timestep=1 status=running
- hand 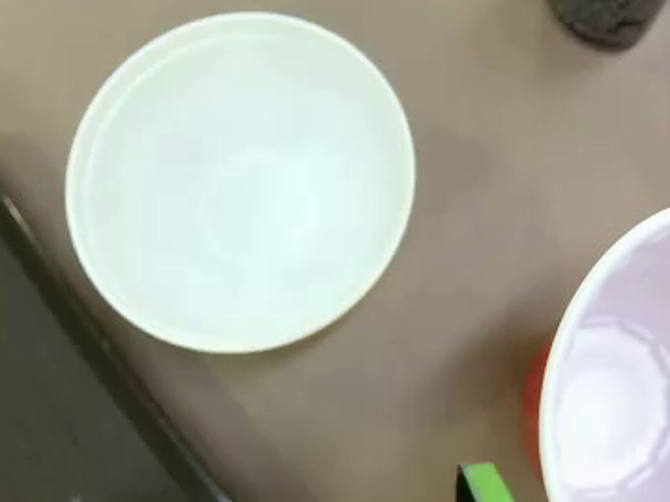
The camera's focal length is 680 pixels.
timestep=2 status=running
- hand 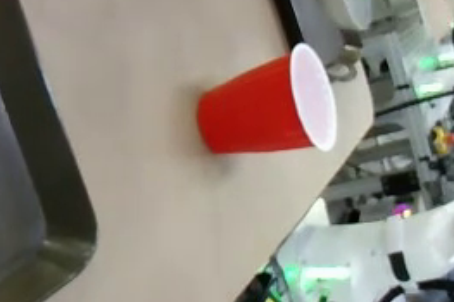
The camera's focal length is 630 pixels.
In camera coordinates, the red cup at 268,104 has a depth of 526 mm.
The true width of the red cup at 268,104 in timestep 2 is 79 mm.
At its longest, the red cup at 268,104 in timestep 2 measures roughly 130 mm.
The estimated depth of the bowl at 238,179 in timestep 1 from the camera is 251 mm.
